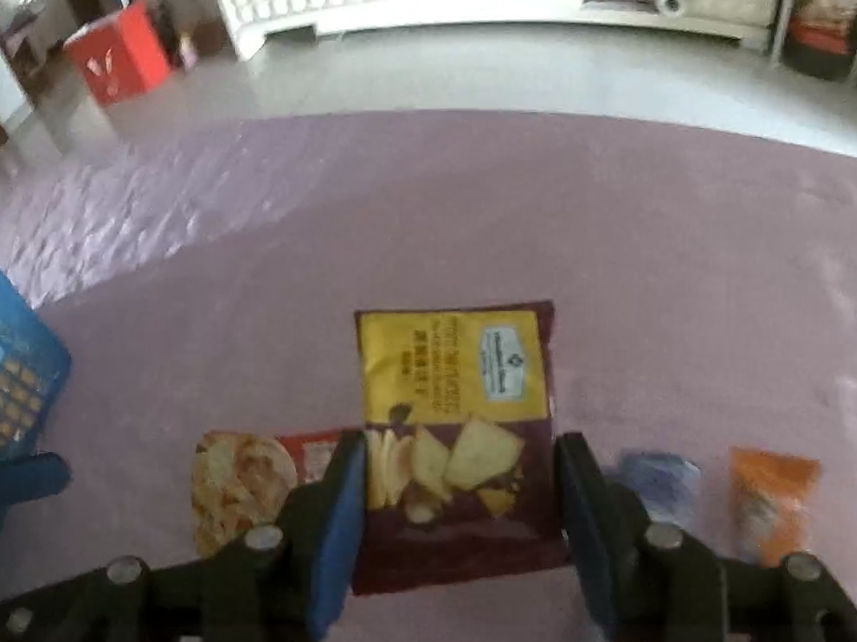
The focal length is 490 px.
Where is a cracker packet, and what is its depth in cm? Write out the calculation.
Location: (457, 393)
Endpoints: (368, 452), (551, 443)
Size in pixels = sqrt((551 - 368)**2 + (452 - 443)**2) = 183 px
Physical size ~ 4.1 cm
Distance from the camera = focal length * physical size / size in pixels = 490 * 4.1 / 183 = 11.0 cm
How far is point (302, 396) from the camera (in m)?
0.20
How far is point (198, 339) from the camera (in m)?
0.22
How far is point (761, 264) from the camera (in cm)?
20.5
